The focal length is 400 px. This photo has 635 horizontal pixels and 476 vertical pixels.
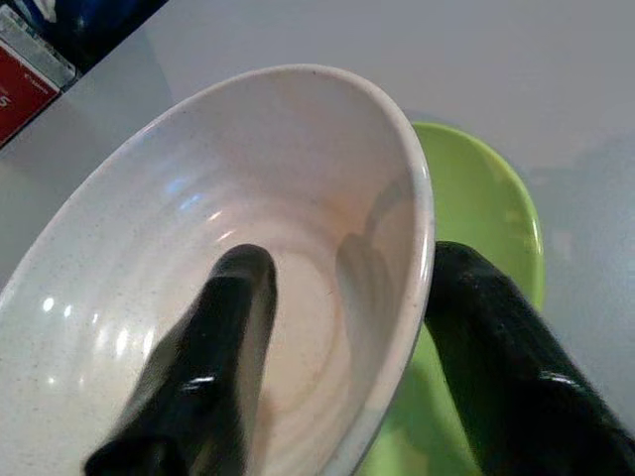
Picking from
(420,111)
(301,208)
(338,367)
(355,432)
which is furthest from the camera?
(420,111)

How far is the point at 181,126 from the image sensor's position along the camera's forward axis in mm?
163

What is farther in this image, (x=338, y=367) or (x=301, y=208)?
(x=301, y=208)

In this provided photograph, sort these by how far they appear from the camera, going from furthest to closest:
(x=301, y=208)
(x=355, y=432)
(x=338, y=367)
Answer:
(x=301, y=208) → (x=338, y=367) → (x=355, y=432)

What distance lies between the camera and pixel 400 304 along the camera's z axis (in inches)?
2.82

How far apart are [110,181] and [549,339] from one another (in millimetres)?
165

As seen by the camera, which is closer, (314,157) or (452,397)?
(452,397)

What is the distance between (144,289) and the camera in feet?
0.57

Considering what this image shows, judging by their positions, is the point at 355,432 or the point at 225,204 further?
the point at 225,204

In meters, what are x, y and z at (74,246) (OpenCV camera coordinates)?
(-0.101, 0.006, 0.166)

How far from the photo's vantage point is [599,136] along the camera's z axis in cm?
14.4

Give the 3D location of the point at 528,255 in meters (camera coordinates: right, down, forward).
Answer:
(0.063, 0.007, 0.119)

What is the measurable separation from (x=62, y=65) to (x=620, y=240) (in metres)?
0.74

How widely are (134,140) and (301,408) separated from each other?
0.12 m

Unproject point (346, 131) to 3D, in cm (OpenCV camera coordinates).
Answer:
(0.9, -3.1, 12.4)

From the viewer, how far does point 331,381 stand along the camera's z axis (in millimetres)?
119

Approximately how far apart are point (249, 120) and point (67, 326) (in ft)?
0.37

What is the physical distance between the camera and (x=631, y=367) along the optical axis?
103 millimetres

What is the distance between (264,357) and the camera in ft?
0.29

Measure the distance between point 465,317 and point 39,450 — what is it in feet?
0.47

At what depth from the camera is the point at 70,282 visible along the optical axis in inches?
6.54

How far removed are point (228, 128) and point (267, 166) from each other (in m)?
0.02

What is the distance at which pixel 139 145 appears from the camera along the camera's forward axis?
16.6 cm
